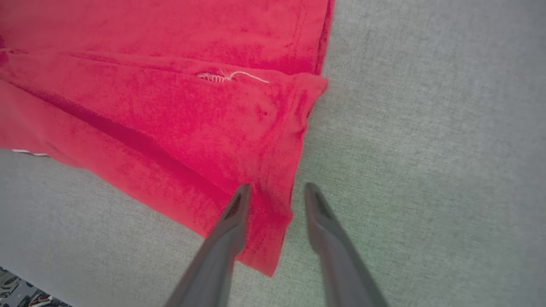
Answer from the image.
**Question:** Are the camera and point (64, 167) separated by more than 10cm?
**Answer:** Yep

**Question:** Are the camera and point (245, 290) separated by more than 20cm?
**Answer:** Nope

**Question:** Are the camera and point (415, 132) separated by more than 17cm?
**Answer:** Nope

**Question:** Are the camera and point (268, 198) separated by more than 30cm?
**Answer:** Nope

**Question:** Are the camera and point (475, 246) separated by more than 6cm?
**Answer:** Yep

